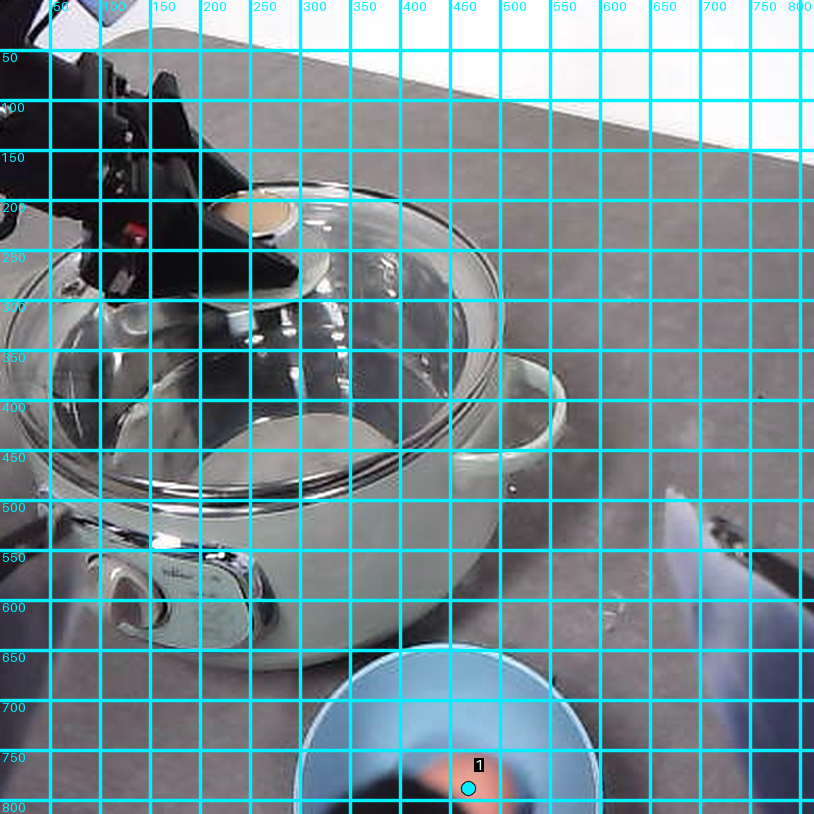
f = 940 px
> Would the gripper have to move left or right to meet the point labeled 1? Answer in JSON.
{"estimate": "right"}
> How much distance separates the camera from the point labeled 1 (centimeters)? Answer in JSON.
{"estimate_cm": 38.3}
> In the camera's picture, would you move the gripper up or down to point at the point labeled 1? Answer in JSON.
{"estimate": "down"}
